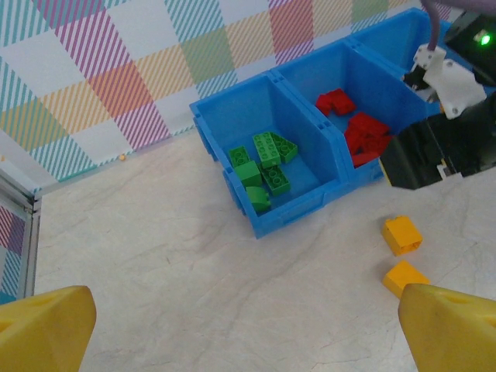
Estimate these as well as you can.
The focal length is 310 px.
**Question:** If this photo were flipped top to bottom, which half would the yellow lego at column 401, row 235 appear in, left or right?
A: right B: left
**Answer:** A

**Question:** Suppose the image is mirrored across its horizontal midline. Is the yellow lego at column 401, row 235 then right or left of centre?
A: right B: left
**Answer:** A

